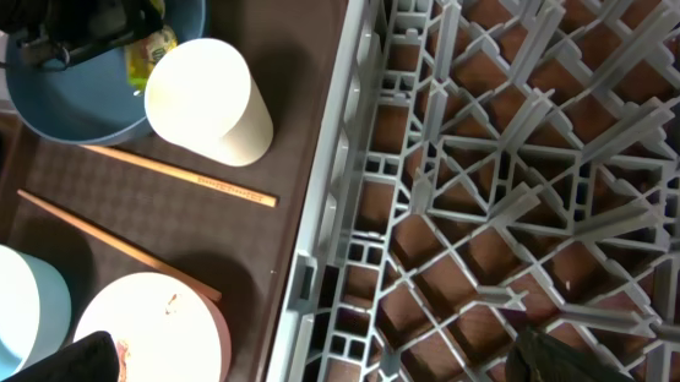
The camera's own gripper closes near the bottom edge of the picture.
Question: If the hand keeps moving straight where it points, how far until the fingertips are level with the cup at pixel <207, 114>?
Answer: 21.0 centimeters

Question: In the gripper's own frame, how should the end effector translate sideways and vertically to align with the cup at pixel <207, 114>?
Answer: 7.0 centimeters to the left, 2.3 centimeters up

